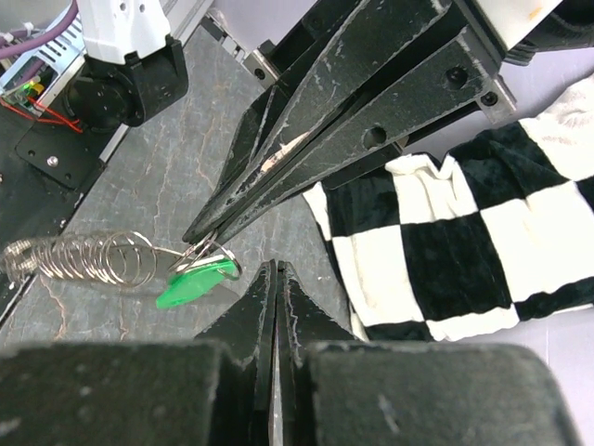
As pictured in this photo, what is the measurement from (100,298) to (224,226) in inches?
13.64

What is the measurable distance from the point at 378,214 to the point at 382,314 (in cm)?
16.8

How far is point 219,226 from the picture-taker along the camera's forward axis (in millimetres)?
154

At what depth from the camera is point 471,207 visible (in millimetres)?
604

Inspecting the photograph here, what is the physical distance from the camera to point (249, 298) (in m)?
0.104

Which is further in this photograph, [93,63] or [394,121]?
[93,63]

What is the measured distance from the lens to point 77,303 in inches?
16.34

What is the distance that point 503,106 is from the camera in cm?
15.4

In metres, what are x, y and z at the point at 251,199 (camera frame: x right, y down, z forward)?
(-0.017, -0.009, 0.152)

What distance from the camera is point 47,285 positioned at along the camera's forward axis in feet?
1.305

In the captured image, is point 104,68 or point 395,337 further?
point 395,337

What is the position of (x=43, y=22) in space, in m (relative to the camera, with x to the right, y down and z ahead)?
(-0.283, -0.223, 0.433)

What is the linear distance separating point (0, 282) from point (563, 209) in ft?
2.246

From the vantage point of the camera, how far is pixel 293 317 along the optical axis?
3.59 inches

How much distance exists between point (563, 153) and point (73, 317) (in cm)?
66.3

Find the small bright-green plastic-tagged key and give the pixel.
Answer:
(190,286)

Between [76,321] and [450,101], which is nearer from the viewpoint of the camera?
[450,101]

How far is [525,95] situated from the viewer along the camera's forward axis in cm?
64.4
